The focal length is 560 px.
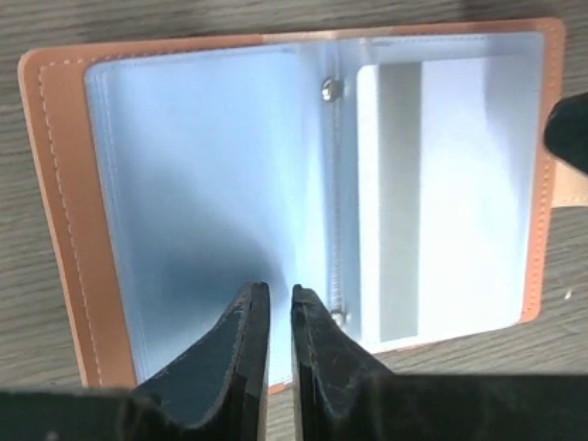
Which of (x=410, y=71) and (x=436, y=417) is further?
(x=410, y=71)

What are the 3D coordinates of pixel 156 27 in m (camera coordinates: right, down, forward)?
(-0.036, -0.050, 0.144)

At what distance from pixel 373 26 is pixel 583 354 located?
0.511 feet

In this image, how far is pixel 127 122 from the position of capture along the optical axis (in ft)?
0.448

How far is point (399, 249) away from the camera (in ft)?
0.552

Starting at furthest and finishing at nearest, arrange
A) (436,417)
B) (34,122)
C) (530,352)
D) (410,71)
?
(530,352), (410,71), (34,122), (436,417)

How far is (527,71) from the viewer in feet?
0.540

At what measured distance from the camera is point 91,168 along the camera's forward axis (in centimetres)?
13.8

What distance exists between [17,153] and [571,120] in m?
0.137

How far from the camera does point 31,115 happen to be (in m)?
0.131

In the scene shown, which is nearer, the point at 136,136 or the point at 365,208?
the point at 136,136

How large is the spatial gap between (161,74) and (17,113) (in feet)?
0.128

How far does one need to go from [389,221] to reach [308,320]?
0.059 meters

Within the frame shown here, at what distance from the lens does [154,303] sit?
151 millimetres

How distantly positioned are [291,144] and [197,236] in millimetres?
36

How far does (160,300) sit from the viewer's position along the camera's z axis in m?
0.151

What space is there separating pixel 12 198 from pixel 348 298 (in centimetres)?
10.0

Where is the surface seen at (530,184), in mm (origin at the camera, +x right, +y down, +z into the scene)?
(76, -12, 179)

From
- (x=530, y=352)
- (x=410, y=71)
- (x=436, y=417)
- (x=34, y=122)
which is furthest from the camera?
(x=530, y=352)

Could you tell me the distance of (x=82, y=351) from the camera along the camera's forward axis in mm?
150

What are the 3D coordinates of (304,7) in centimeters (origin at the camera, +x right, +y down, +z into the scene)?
(0.3, -5.8, 15.3)

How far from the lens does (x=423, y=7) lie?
162 millimetres

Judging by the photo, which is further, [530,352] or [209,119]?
[530,352]
